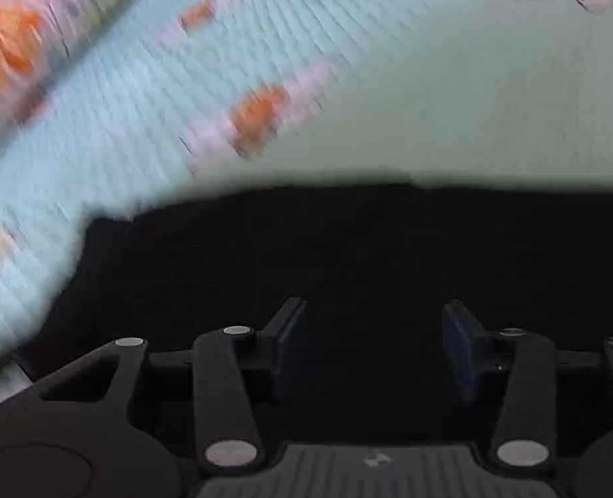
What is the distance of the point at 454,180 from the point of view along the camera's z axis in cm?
26.0

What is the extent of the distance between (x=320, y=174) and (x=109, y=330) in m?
0.164

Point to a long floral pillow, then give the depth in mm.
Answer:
(47,25), 775 mm

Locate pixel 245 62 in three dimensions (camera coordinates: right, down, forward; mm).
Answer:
(-65, -184, 469)

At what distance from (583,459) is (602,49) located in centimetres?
33.0

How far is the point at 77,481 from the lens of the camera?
5.2 centimetres

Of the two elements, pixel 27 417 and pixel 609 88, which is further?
pixel 609 88

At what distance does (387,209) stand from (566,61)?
172 millimetres

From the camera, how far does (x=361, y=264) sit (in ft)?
0.804

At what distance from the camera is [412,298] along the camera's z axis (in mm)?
219

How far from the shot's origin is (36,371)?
28.6 cm

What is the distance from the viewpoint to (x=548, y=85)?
0.919 ft

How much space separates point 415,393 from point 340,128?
203 mm

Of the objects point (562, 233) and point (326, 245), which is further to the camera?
point (326, 245)

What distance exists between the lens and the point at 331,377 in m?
0.210

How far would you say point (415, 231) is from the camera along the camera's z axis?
0.244m

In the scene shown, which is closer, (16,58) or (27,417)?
(27,417)

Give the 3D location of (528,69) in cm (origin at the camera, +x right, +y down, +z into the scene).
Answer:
(14.9, -12.1, 29.7)
